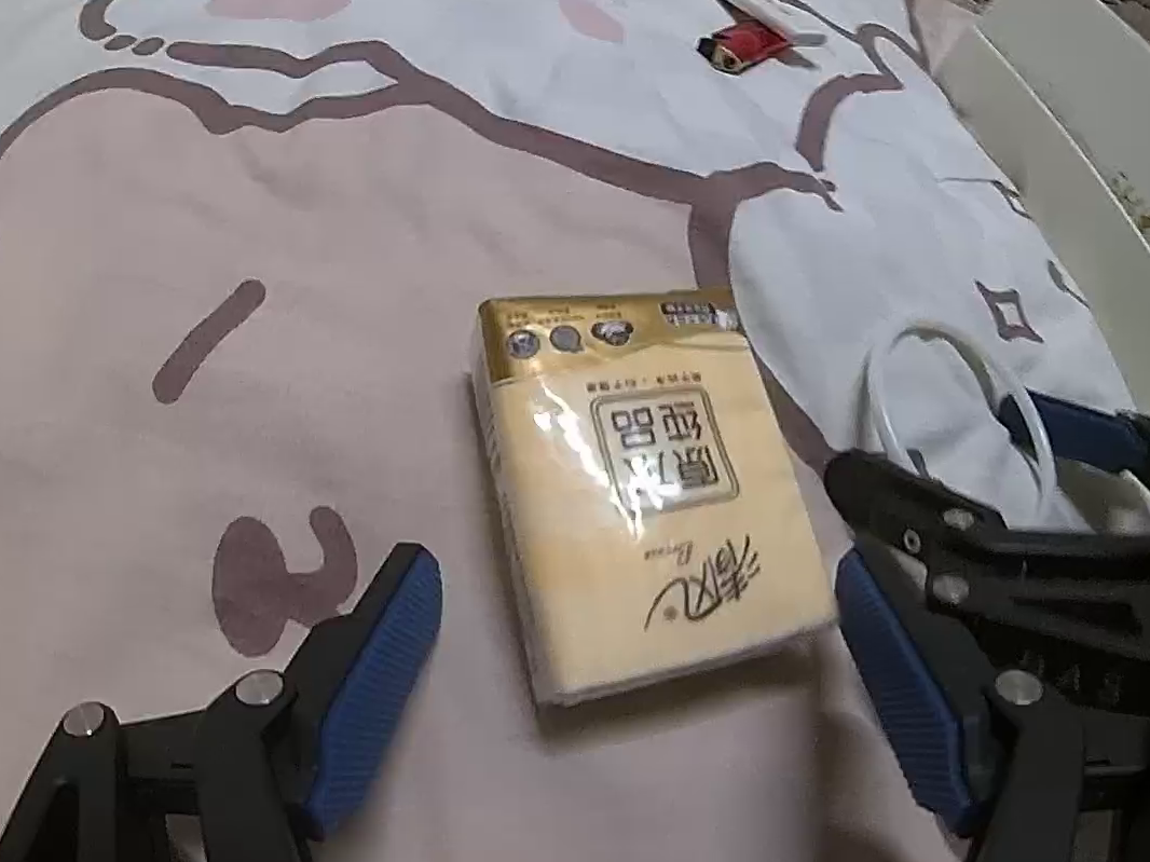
(1) Please give distance of the tissue pack located at (646, 494) from the bedspread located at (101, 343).
Solution: 11.9 centimetres.
(2) For a two-finger grasp, how wide is the tissue pack?
Solution: 5.3 centimetres.
(3) Report the depth value at the tissue pack.
Solution: 10.8 centimetres.
